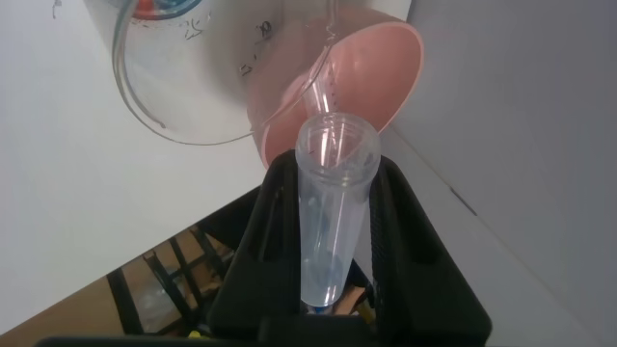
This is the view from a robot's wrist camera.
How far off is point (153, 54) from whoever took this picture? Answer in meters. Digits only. 0.197
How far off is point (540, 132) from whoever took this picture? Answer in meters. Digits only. 0.256
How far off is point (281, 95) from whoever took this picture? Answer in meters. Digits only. 0.185
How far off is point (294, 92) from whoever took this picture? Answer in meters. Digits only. 0.183
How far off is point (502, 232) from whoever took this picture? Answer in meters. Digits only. 0.362
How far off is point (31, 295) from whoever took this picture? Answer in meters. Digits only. 0.313
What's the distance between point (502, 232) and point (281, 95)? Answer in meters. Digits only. 0.321
